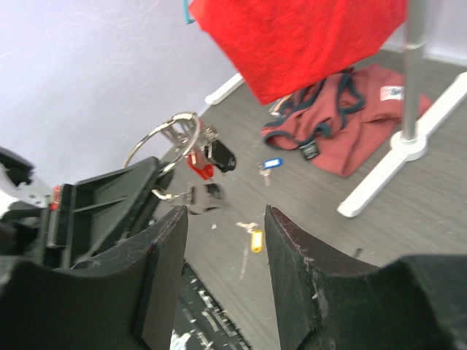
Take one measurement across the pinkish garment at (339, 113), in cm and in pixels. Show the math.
Physical size ≈ 25.2 cm
Edge pixels: (301, 152), (385, 68)
Size in the image = sqrt((385 - 301)^2 + (152 - 68)^2) = 119 px
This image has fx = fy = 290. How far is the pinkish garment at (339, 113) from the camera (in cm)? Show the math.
Depth = focal length * physical size / size in the image = 290 * 25.2 / 119 = 61.4 cm
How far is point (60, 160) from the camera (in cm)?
77.6
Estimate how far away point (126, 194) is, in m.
0.214
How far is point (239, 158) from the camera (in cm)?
74.2
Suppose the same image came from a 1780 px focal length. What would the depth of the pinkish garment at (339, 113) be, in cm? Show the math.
Depth = focal length * physical size / size in the image = 1780 * 25.2 / 119 = 376.9 cm
